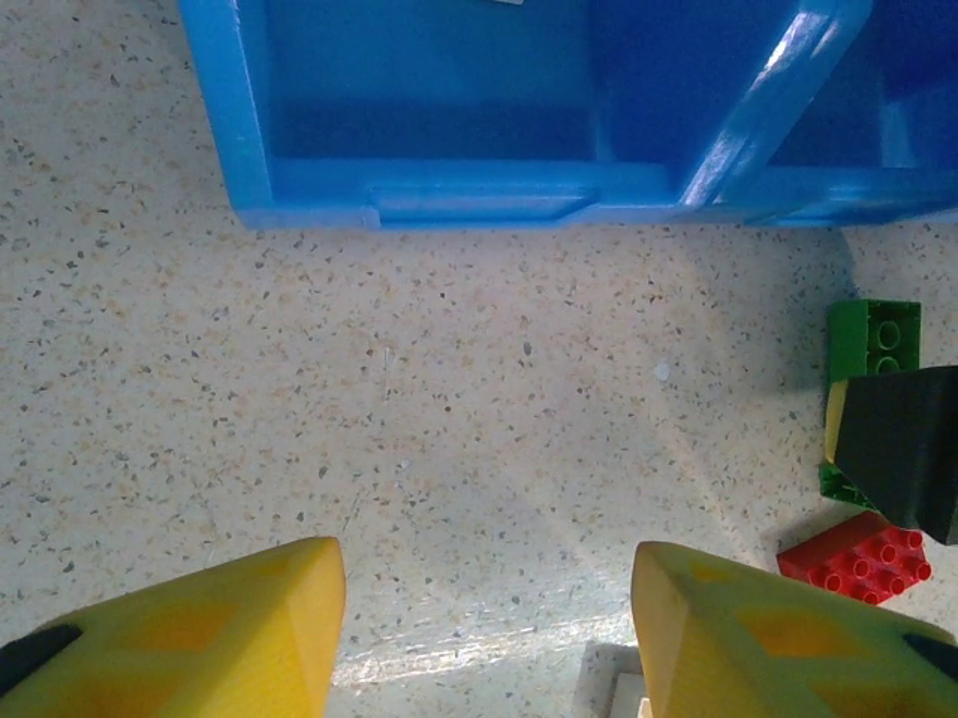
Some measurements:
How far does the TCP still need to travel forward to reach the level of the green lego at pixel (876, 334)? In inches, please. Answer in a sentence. Moving straight along its axis, the tool tip reaches the level of the green lego at pixel (876, 334) after 6.8 inches.
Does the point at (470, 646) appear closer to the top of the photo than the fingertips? No.
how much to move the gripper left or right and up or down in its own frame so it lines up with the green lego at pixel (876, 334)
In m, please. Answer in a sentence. To line the gripper up with the green lego at pixel (876, 334) in its own frame, it should move 0.175 metres right and 0.036 metres down.
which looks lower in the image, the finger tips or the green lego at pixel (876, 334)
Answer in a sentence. The finger tips are lower in the image.
